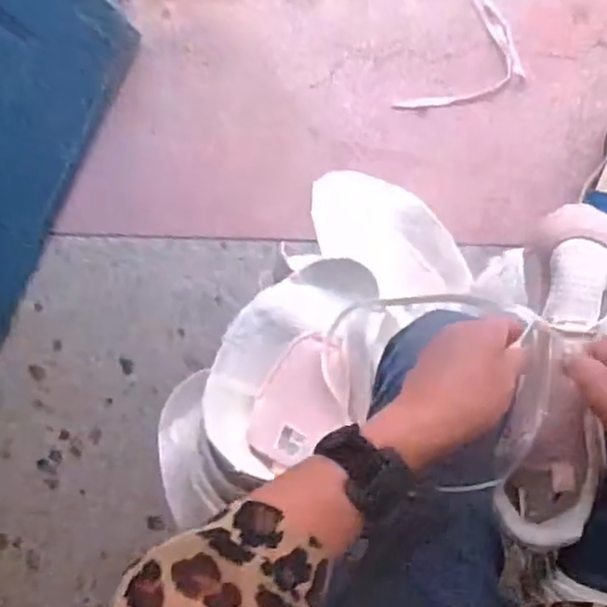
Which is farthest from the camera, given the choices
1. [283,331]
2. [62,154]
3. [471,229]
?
[62,154]

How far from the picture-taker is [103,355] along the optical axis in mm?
1061

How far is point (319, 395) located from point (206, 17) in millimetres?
695

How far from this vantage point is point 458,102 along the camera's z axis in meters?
0.960

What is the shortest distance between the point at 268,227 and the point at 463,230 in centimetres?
29.0

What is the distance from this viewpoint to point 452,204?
933 mm

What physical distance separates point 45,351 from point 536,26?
2.716 feet

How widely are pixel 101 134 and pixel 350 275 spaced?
0.627 m

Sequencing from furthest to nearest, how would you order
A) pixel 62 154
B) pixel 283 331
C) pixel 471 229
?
pixel 62 154 > pixel 471 229 > pixel 283 331

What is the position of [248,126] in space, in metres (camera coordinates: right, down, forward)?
(-0.063, -0.237, 1.063)

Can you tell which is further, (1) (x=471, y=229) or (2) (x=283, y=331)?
(1) (x=471, y=229)

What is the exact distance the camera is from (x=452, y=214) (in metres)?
0.930

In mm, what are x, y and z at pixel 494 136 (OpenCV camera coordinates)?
(264, -219, 931)

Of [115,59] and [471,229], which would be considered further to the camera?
[115,59]

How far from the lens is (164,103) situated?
3.601 ft

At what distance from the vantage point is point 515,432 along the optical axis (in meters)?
0.455

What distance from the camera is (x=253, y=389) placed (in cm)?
63.6

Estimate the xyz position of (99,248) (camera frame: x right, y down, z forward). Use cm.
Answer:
(-27.6, -6.3, 108.2)

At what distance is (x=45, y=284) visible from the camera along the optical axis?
3.603 feet

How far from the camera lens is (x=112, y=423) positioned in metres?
1.055

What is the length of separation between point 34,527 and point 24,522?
1.9 cm

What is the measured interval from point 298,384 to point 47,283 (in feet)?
1.962
